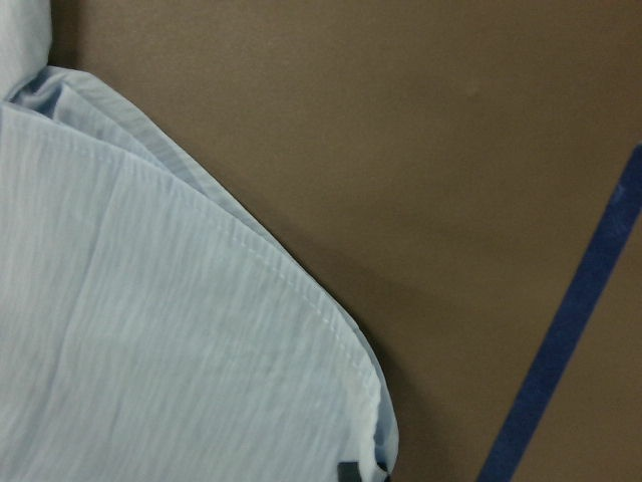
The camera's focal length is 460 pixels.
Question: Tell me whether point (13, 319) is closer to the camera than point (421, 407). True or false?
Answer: false

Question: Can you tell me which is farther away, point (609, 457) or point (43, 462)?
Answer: point (43, 462)

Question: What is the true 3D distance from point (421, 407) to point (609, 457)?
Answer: 5.9 cm

